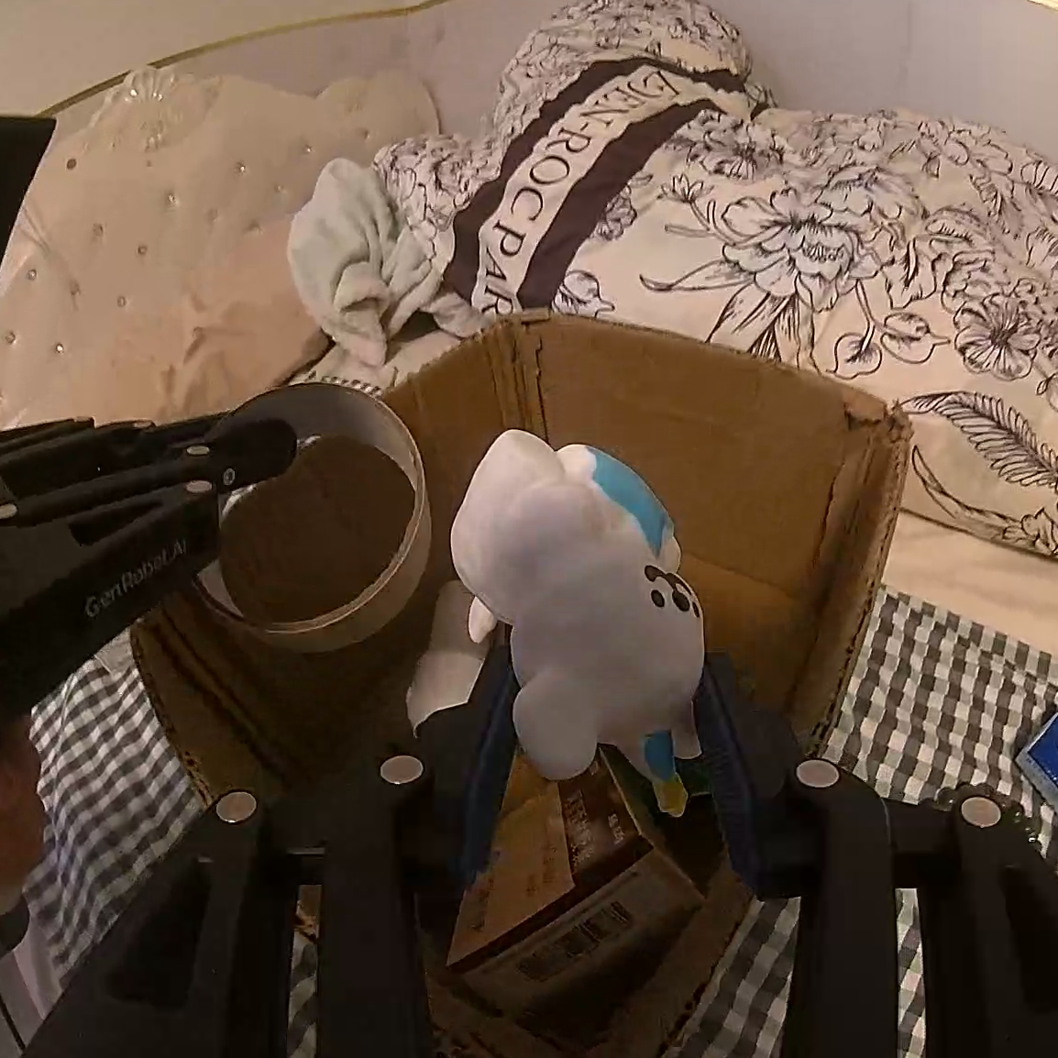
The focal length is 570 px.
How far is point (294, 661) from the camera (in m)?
0.244
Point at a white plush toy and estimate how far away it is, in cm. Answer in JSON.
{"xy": [566, 550], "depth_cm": 10.4}
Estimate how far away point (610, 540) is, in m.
0.106
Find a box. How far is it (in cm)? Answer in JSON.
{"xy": [581, 886], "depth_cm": 12.9}
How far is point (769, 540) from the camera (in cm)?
31.3
